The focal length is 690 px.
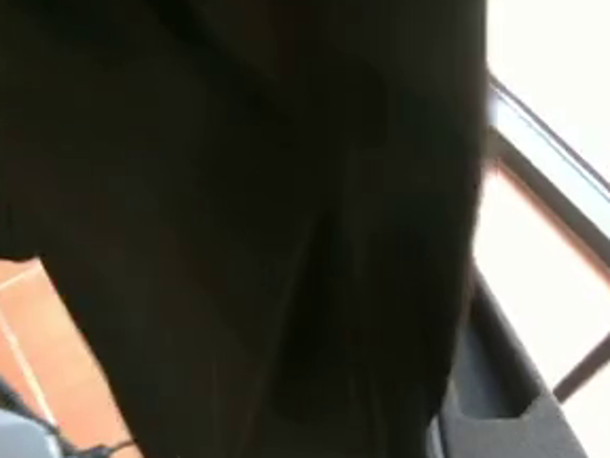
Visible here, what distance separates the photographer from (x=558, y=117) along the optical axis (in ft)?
4.502

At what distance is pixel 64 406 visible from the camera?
3.427ft

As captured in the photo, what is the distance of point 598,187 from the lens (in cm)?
127.4

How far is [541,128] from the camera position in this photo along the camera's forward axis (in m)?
1.347

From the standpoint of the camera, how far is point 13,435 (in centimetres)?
79.1

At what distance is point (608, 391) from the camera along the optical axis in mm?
1088

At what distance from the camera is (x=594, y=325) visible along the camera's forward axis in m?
1.150

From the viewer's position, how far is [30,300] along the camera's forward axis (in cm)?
113.3
